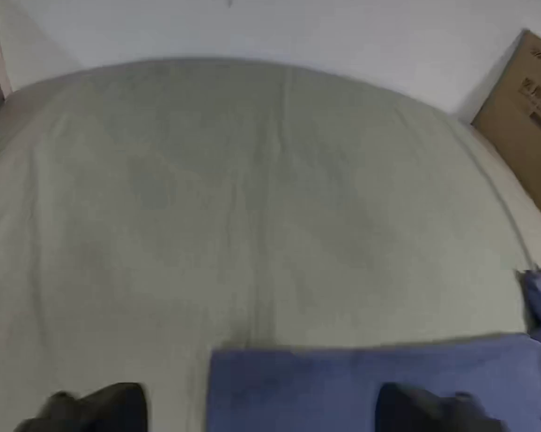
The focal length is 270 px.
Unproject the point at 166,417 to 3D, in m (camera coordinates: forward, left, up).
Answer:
(0.128, 0.068, -0.128)

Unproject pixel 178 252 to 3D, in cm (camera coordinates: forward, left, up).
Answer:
(21.6, 7.8, -3.0)

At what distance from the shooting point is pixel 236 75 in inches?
20.59

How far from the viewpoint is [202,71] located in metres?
0.520

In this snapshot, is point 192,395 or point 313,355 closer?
point 192,395

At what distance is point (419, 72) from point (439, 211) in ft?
1.936

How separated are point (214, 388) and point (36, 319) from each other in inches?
6.30

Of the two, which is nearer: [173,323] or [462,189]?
[173,323]

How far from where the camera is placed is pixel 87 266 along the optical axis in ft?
0.625

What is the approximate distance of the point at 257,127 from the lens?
377mm

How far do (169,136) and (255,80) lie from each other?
0.278m

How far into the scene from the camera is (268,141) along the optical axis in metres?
0.357

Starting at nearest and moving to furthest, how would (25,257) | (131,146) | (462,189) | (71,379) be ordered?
(71,379), (25,257), (131,146), (462,189)

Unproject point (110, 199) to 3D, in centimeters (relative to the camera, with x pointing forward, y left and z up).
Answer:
(24.5, 16.3, 2.4)

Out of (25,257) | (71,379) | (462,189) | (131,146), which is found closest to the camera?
(71,379)

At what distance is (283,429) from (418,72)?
0.914 m

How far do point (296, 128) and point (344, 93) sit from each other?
26.4cm

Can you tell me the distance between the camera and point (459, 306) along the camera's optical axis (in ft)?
0.771

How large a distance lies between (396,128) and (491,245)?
0.956 feet

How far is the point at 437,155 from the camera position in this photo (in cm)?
47.3

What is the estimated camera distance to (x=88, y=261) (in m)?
0.194

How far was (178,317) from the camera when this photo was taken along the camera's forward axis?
0.585 feet
